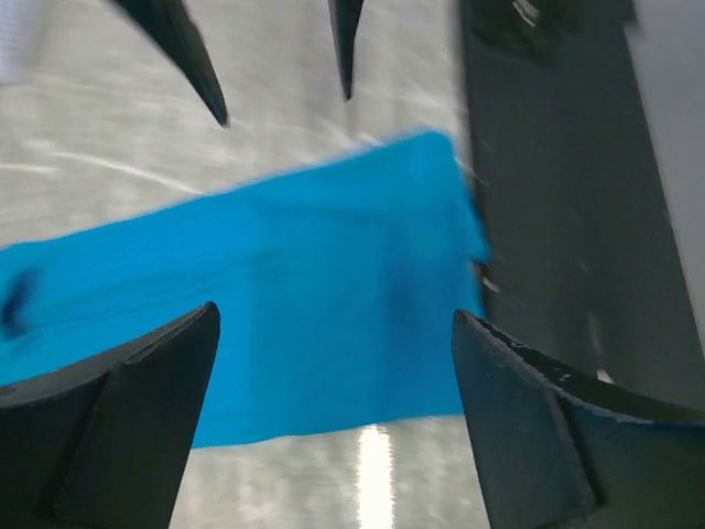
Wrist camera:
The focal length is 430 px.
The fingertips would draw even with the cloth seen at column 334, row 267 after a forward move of 0.124 meters.
